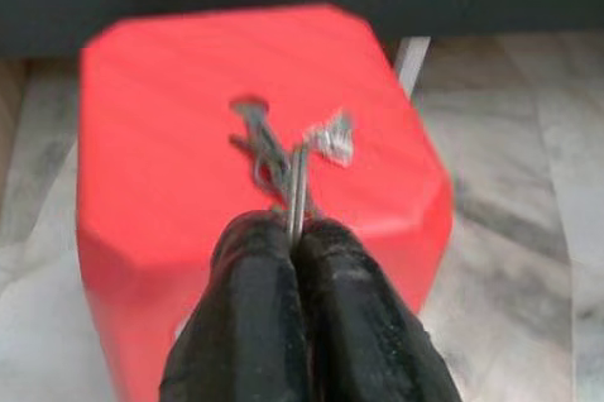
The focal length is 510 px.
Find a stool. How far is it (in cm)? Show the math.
Pixel: (164, 180)
Opposite edges: (80, 256), (433, 153)
Apparent span = sqrt((433 - 80)^2 + (256 - 153)^2) = 368 px
True span ≈ 25.2 cm
Depth = focal length * true span / apparent span = 510 * 25.2 / 368 = 34.9 cm
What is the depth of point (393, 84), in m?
0.411
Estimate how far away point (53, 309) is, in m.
0.782
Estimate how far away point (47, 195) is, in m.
0.906
